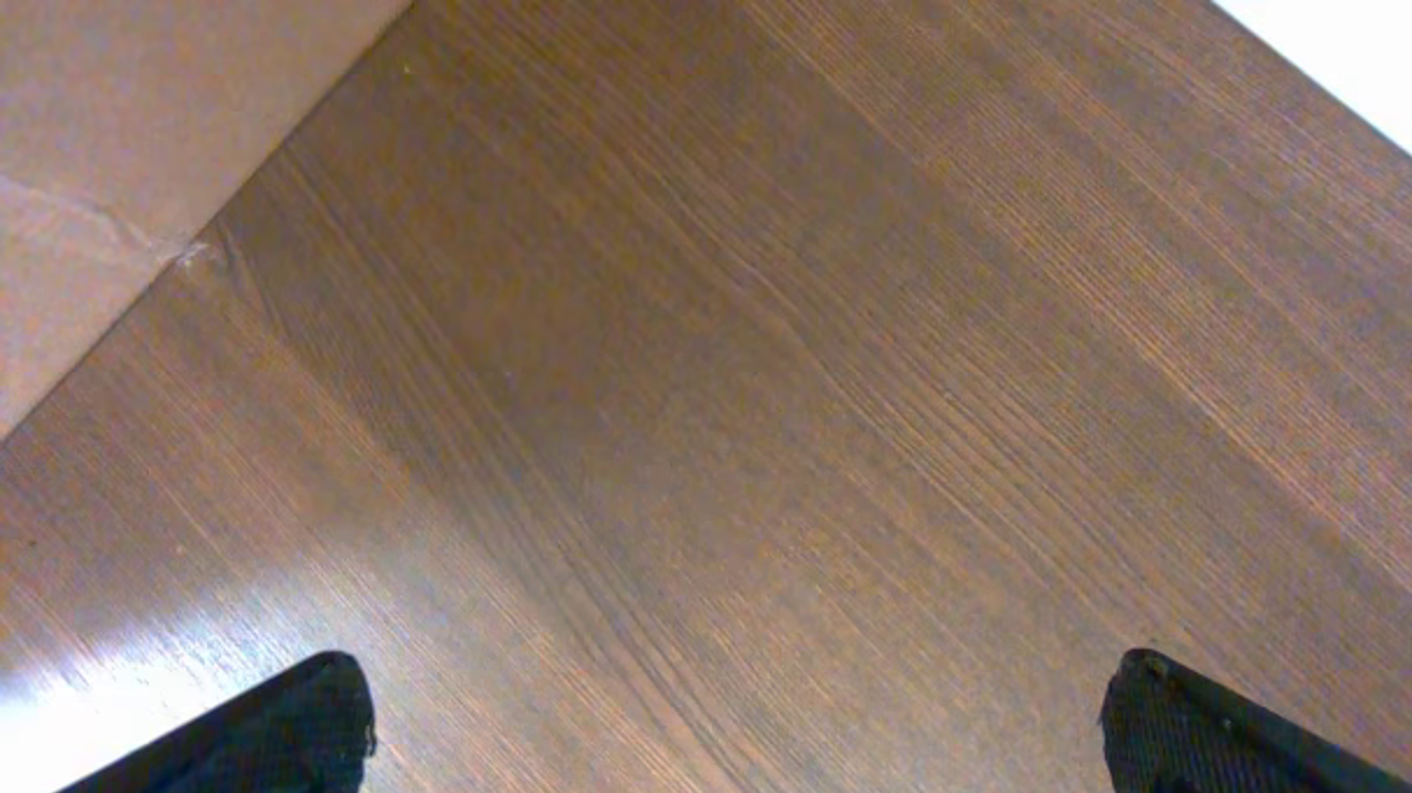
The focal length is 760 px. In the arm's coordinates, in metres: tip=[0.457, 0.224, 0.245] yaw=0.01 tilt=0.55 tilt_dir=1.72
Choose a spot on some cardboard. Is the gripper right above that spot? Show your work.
Cardboard: pixel (157, 89)
Going straight down, the gripper lands at: (791, 542)
Offset right in the picture ≈ -0.279 m
Offset up in the picture ≈ 0.197 m
Picture right, in the arm's axes = (cos(yaw), sin(yaw)) = (cos(0.01), sin(0.01)) = (1.000, 0.010)
Picture up, in the arm's axes = (-sin(yaw), cos(yaw)) = (-0.010, 1.000)
Move = offset right × picture right + offset up × picture up = -0.279 × (1.000, 0.010) + 0.197 × (-0.010, 1.000) = (-0.281, 0.194) m
Goal = tip + move = (0.457, 0.224) + (-0.281, 0.194) = (0.176, 0.418) m
Distance to move = √((-0.281)² + 0.194²) = 0.341 m
Lined up (within 0.02 m)? 0.341 ≥ 0.02, so no
